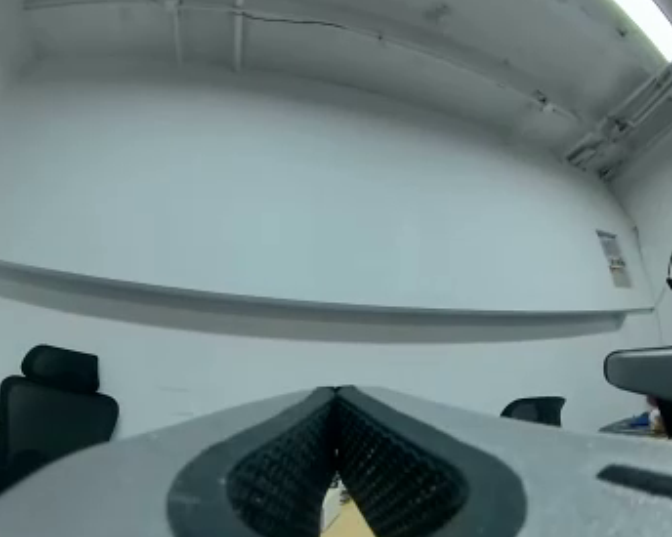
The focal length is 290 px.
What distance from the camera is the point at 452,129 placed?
7.083 feet

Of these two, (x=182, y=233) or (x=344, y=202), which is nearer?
(x=182, y=233)

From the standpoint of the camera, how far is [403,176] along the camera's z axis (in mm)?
1797

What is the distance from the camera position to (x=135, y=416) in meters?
1.098

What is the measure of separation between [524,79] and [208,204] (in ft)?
8.821

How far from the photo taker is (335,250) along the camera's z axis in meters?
1.475

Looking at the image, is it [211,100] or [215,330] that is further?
[211,100]

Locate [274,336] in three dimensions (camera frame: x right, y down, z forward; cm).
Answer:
(-29.6, 33.4, 140.0)

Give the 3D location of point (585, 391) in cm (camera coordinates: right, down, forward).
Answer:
(184.0, 94.8, 175.5)

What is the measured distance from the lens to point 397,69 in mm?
1885

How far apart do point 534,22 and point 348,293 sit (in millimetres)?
2477

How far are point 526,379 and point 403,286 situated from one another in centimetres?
108.8

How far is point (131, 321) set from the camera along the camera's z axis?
48.70 inches

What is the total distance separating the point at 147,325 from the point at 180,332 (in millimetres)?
169

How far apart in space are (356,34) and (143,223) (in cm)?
173.0

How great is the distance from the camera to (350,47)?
1728 mm

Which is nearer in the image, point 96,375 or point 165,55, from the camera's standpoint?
point 96,375

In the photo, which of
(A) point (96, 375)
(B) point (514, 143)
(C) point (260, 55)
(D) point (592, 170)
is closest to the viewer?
(A) point (96, 375)

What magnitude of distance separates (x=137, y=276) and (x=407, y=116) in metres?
2.086

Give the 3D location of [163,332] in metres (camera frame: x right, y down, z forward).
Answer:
(-0.810, 0.315, 1.263)

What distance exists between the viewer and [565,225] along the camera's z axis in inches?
84.16

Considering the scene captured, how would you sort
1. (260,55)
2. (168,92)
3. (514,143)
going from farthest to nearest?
(514,143) > (260,55) > (168,92)

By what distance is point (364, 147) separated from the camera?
1809 millimetres
